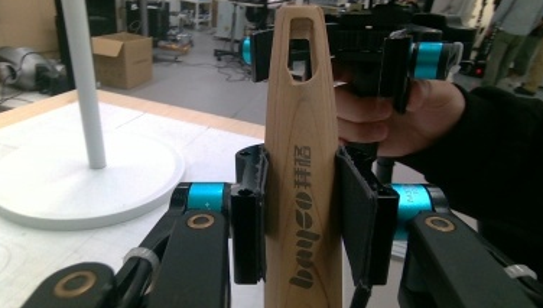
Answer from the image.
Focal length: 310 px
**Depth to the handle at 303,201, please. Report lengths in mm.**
I'd estimate 83 mm.

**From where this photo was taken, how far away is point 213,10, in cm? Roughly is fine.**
It's roughly 452 cm from the lens.

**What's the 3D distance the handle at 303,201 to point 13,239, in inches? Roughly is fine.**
It's about 13 in.

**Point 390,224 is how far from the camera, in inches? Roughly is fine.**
Its depth is about 3 in.

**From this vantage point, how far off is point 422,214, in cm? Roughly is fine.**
Point 422,214 sits about 7 cm away.

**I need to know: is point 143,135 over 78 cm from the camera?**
no

